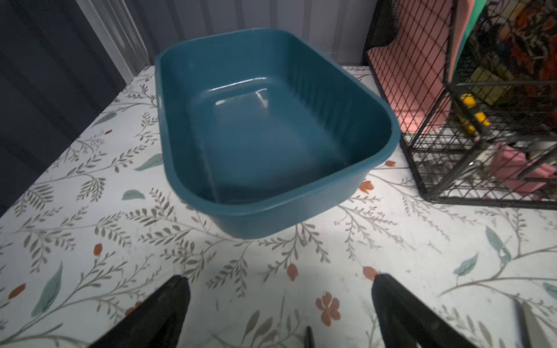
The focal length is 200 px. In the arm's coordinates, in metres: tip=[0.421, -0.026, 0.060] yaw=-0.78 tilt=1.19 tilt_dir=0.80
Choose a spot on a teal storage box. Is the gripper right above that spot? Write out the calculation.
Teal storage box: at (265, 135)
Going straight down, the gripper lands at: (280, 302)
Gap right in the picture: about -0.015 m
Gap up in the picture: about 0.157 m
Picture right, in the arm's axes = (cos(yaw), sin(yaw)) = (cos(-0.78), sin(-0.78)) = (0.711, -0.703)
Picture up, in the arm's axes = (-sin(yaw), cos(yaw)) = (0.703, 0.711)
Move = gap right * picture right + gap up * picture up = -0.015 * (0.711, -0.703) + 0.157 * (0.703, 0.711) = (0.100, 0.122) m
Target = tip + move = (0.421, -0.026) + (0.100, 0.122) = (0.521, 0.096) m
Length of the move = sqrt(0.100^2 + 0.122^2) = 0.158 m
Lined up (within 0.02 m)? 0.158 >= 0.02, so no
